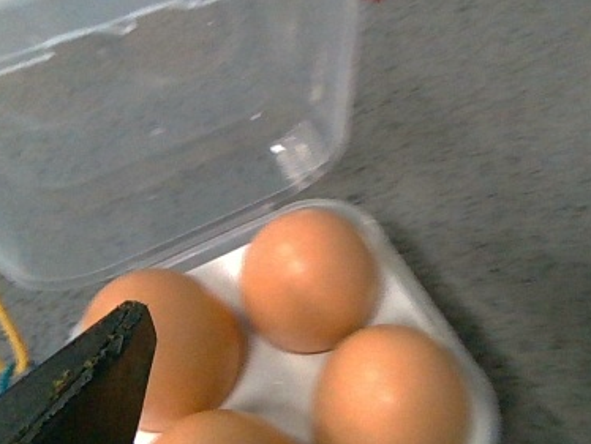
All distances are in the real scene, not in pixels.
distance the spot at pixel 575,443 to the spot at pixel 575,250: 7.3 cm
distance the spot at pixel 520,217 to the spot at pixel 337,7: 14.3 cm
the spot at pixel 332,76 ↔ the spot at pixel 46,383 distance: 11.2 cm
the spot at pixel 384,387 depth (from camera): 15.1 cm
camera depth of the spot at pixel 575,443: 19.4 cm
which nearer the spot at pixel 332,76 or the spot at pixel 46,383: the spot at pixel 46,383
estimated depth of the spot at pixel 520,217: 24.6 cm
